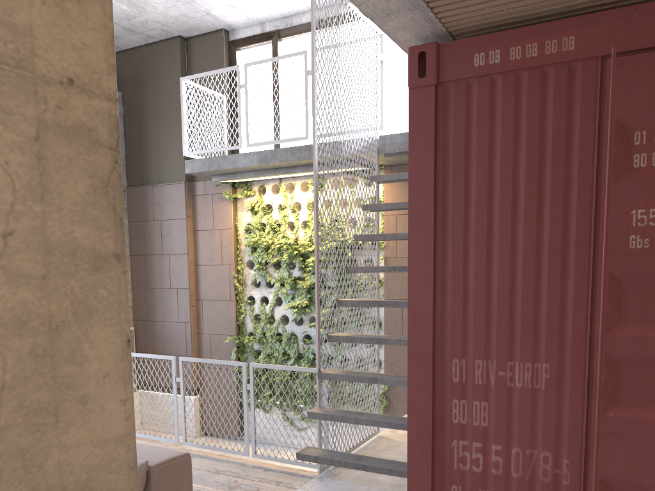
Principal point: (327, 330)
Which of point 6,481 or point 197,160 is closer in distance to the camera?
point 6,481

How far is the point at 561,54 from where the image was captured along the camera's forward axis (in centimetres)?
294

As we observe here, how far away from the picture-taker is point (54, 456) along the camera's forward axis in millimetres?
1081

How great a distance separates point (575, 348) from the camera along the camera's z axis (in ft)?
10.1

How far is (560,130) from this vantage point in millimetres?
3002

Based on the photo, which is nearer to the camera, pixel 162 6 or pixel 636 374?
pixel 636 374

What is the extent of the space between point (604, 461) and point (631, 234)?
3.97 ft

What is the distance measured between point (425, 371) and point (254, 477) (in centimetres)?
238

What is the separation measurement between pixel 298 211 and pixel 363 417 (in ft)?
13.1

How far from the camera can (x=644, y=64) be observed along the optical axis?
2.76 meters

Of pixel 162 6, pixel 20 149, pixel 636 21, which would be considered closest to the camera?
pixel 20 149

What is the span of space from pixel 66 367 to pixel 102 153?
0.44m

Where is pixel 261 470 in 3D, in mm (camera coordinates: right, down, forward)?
(-622, 1337, 5319)

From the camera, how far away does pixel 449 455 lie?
3.49 metres

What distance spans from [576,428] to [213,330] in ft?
19.5

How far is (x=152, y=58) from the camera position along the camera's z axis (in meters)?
8.04

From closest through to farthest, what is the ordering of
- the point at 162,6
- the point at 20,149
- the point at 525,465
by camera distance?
the point at 20,149, the point at 525,465, the point at 162,6

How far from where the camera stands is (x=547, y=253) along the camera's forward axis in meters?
3.10

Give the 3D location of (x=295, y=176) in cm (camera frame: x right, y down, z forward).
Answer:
(-42, -202, 739)

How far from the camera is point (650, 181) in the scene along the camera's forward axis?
2.80m

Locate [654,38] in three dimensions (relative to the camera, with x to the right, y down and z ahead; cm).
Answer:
(160, -143, 275)

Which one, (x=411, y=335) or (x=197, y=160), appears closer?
(x=411, y=335)

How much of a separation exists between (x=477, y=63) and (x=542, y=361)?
171 centimetres
